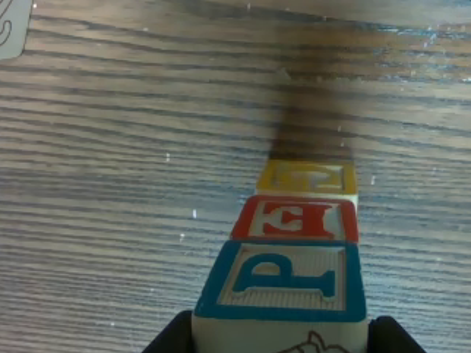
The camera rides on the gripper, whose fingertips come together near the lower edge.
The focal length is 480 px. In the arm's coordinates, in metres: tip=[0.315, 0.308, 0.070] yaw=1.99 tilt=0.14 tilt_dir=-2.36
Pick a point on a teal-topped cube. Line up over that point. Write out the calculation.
Teal-topped cube: at (278, 279)
Spot straight below the gripper: (297, 339)
Gap right in the picture: about -0.004 m
Gap up in the picture: about 0.014 m
Picture right, in the arm's axes = (cos(yaw), sin(yaw)) = (cos(1.99), sin(1.99)) = (-0.407, 0.913)
Picture up, in the arm's axes = (-sin(yaw), cos(yaw)) = (-0.913, -0.407)
Move = gap right * picture right + gap up * picture up = -0.004 * (-0.407, 0.913) + 0.014 * (-0.913, -0.407) = (-0.011, -0.009) m
New position = tip + move = (0.315, 0.308) + (-0.011, -0.009) = (0.304, 0.299) m
Length of the move = sqrt((-0.011)^2 + (-0.009)^2) = 0.014 m
Lined up already (within 0.02 m)? 0.014 < 0.02, so yes
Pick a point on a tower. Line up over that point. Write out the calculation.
Tower: at (294, 217)
Spot straight below the gripper: (297, 339)
Gap right in the picture: about -0.002 m
Gap up in the picture: about 0.014 m
Picture right, in the arm's axes = (cos(yaw), sin(yaw)) = (cos(1.99), sin(1.99)) = (-0.407, 0.913)
Picture up, in the arm's axes = (-sin(yaw), cos(yaw)) = (-0.913, -0.407)
Move = gap right * picture right + gap up * picture up = -0.002 * (-0.407, 0.913) + 0.014 * (-0.913, -0.407) = (-0.012, -0.008) m
New position = tip + move = (0.315, 0.308) + (-0.012, -0.008) = (0.303, 0.300) m
Length of the move = sqrt((-0.012)^2 + (-0.008)^2) = 0.014 m
Lined up already (within 0.02 m)? 0.014 < 0.02, so yes
